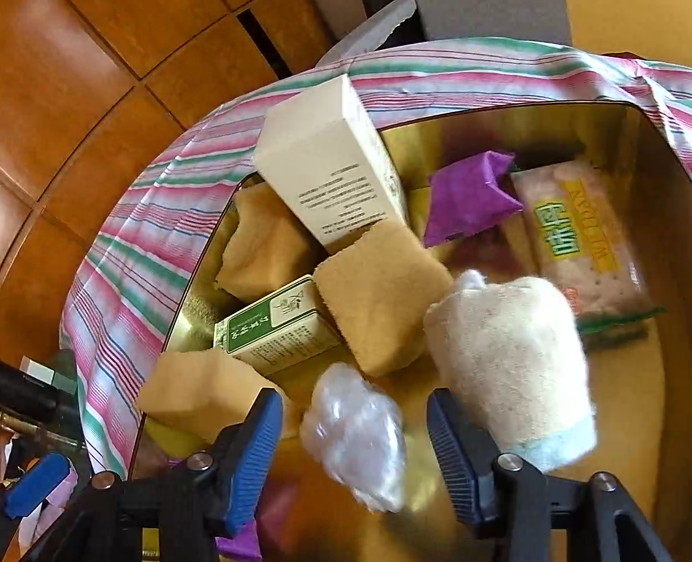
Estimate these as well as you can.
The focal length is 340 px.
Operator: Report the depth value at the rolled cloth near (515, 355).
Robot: 4.0 in
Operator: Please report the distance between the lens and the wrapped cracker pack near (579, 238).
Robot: 5.2 in
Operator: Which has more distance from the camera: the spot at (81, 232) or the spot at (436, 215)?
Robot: The spot at (81, 232)
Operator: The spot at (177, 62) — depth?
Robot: 27.7 in
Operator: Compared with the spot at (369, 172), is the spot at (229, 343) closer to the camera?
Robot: No
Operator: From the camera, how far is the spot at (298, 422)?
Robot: 6.7 in
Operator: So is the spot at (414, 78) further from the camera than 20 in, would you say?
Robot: No
